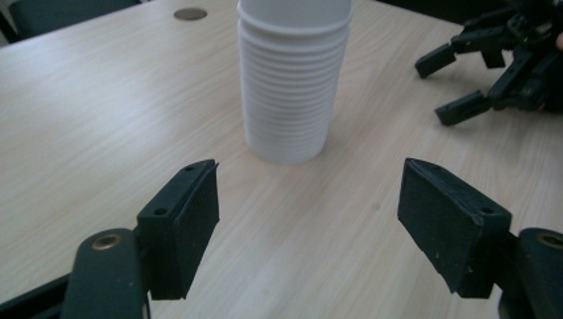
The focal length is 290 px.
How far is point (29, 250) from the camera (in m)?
0.182
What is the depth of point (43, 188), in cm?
21.3
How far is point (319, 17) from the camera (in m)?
0.158
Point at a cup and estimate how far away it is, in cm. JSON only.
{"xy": [294, 31], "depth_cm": 16.0}
